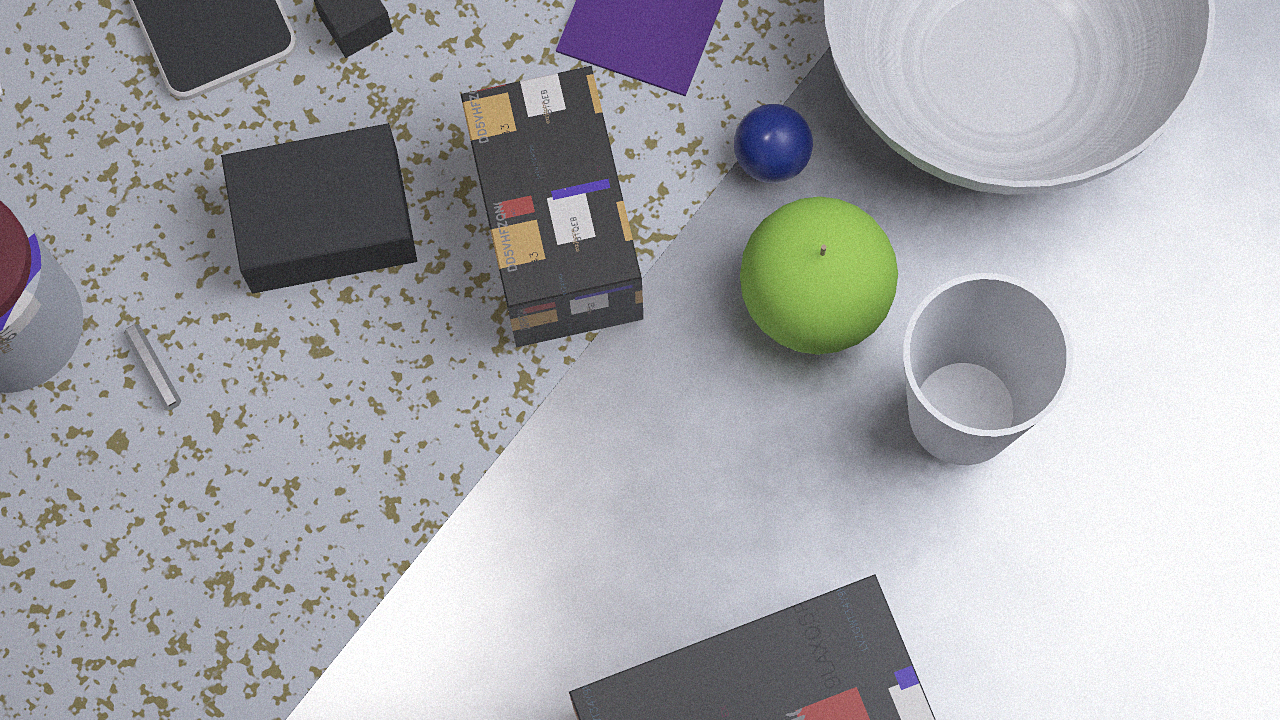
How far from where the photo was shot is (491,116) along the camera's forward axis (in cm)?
128.7

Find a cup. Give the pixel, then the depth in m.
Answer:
[983, 365], 1.320 m

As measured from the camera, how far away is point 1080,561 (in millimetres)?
1299

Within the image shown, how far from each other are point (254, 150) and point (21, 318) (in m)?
0.152

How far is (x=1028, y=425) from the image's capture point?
120.6cm

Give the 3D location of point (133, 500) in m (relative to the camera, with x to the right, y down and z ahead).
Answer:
(-0.254, 0.070, 1.311)

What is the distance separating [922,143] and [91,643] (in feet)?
1.598

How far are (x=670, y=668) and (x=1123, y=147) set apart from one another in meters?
0.349

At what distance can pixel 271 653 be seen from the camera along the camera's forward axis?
1.290 meters

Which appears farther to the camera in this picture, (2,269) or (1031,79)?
(1031,79)

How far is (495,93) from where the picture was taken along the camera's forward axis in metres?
1.290

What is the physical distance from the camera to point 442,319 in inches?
52.54

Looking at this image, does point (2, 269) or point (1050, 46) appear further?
point (1050, 46)

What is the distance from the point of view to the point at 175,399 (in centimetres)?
131.7

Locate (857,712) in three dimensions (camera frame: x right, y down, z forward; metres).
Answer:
(0.101, 0.164, 1.219)

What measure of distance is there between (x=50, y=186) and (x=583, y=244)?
29.4 centimetres

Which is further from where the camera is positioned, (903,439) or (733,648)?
(903,439)

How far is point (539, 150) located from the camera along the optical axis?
1282 mm
